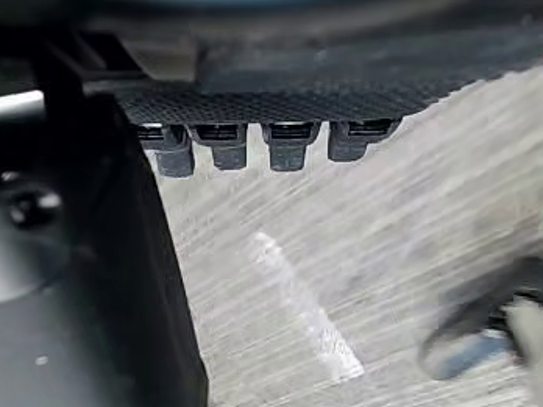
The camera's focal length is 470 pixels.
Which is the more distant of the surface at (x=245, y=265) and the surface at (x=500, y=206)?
The surface at (x=245, y=265).

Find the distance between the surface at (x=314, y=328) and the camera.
72.1 cm.

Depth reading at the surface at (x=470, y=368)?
63.0 cm.

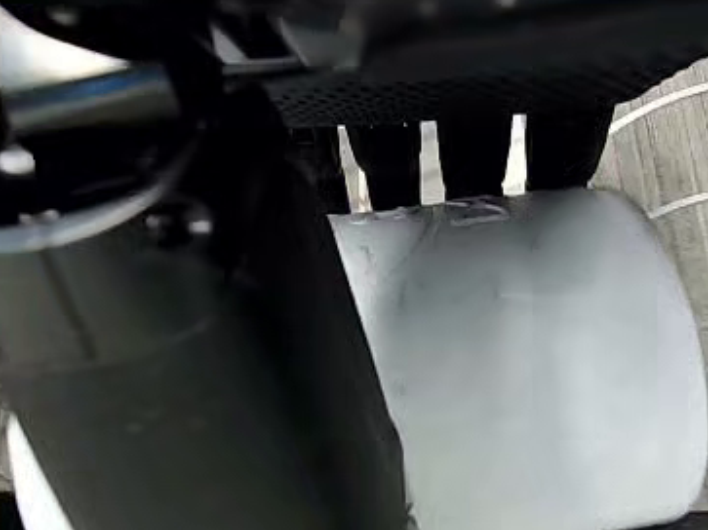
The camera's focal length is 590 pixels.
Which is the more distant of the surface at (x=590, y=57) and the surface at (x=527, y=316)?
The surface at (x=527, y=316).

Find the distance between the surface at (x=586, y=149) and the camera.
10.4 cm.

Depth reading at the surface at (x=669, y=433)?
8.9 cm.

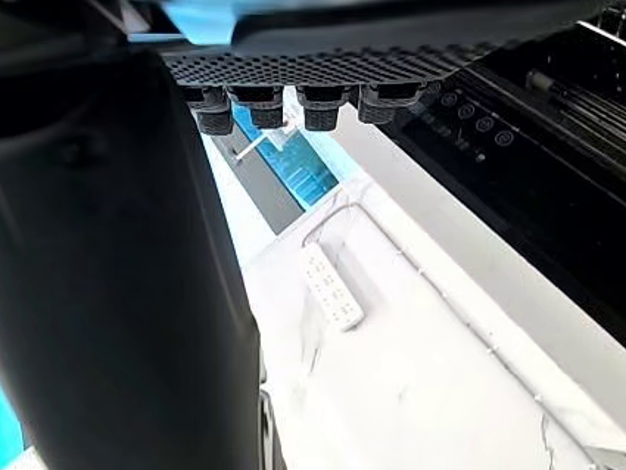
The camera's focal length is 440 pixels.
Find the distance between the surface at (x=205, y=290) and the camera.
6.3 cm.

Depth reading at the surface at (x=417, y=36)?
6.2 cm.

